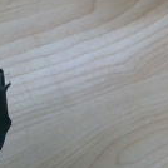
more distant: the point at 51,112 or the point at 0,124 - The point at 51,112.
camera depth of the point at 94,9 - 23.3 cm.
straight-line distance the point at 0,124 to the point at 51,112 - 8.3 cm.
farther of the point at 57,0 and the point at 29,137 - The point at 57,0.
